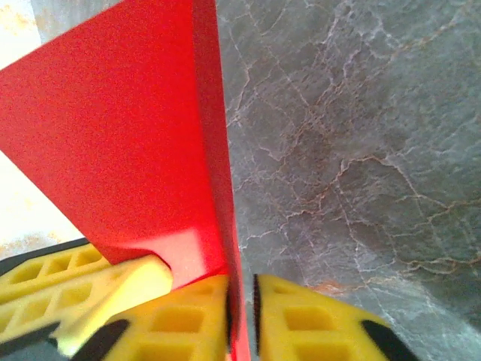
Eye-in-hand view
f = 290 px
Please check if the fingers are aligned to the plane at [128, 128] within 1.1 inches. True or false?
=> false
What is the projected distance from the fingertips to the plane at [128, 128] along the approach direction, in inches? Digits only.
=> 0.8
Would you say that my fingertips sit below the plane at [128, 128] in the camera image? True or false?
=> true
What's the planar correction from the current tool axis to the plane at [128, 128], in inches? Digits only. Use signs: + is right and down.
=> [-1.4, -1.8]
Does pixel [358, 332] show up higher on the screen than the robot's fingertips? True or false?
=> false
